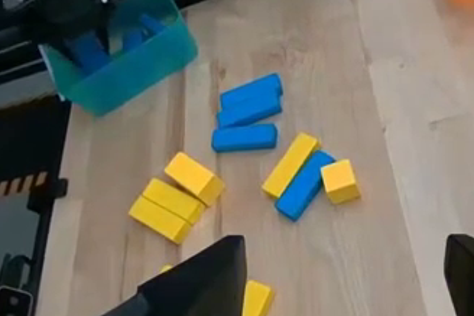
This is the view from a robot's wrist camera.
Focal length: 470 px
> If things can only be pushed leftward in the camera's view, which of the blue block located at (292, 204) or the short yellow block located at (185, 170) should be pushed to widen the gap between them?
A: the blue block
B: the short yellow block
B
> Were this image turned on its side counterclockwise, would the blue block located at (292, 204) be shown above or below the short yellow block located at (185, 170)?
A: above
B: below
A
